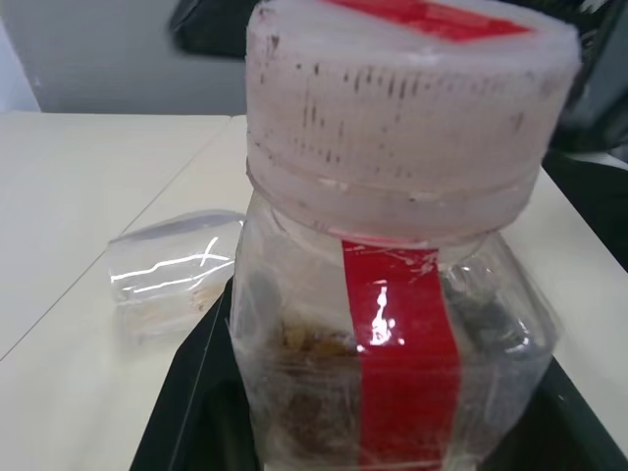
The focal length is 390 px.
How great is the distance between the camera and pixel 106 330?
0.242 metres

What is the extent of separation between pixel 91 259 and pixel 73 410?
0.455ft

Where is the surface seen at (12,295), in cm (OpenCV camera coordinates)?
(-21.6, 4.2, 27.3)

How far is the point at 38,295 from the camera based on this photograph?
272 millimetres

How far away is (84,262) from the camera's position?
0.302 meters

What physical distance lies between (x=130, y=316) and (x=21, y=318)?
0.083m

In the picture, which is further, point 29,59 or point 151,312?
point 29,59

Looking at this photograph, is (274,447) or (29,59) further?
(29,59)

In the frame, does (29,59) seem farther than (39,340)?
Yes

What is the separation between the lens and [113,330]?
241 millimetres

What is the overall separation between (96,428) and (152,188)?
0.271m

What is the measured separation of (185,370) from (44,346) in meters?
0.228

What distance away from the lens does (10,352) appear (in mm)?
233

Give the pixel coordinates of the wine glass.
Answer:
(172,270)

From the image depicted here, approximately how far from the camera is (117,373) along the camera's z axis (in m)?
0.217

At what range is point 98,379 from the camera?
214 mm

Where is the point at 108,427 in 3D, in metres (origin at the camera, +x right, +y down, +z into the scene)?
(-0.103, 0.095, 0.192)

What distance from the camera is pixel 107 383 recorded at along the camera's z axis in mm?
212
